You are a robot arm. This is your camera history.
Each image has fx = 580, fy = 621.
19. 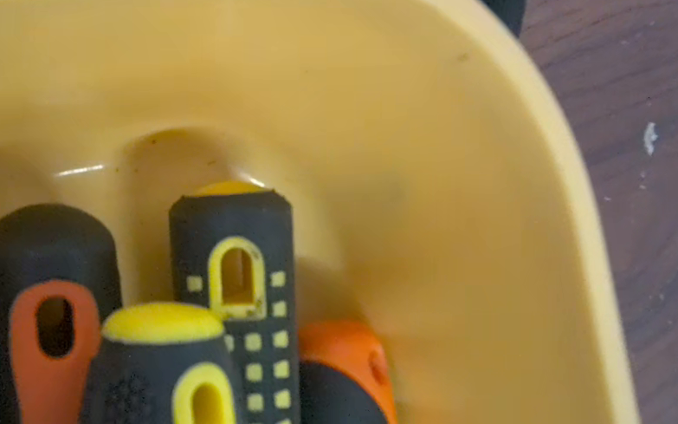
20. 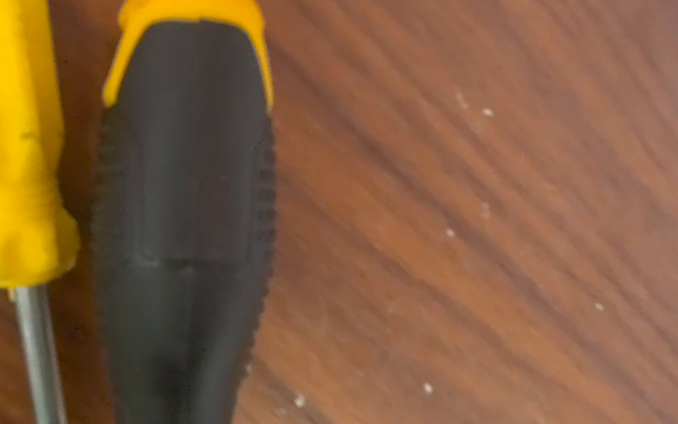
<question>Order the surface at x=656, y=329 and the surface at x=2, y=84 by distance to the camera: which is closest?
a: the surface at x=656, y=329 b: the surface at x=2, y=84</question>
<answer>b</answer>
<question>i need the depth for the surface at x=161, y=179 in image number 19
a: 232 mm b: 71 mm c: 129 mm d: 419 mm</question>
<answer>c</answer>
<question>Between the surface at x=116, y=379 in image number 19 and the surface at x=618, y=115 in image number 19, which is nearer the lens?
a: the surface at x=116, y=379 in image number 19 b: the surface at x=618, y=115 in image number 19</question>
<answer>a</answer>
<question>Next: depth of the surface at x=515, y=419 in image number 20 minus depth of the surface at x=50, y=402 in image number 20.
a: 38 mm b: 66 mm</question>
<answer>b</answer>
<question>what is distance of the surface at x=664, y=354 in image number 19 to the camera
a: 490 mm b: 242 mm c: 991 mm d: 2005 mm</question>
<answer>b</answer>
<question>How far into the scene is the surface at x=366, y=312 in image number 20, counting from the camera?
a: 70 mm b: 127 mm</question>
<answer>b</answer>
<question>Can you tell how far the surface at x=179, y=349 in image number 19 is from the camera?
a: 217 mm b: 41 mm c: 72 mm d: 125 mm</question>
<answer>c</answer>
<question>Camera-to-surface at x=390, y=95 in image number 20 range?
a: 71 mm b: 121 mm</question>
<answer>b</answer>
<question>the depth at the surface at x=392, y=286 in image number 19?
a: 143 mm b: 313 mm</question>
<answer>a</answer>
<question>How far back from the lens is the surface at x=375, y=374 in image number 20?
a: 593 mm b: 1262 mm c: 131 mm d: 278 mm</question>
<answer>c</answer>
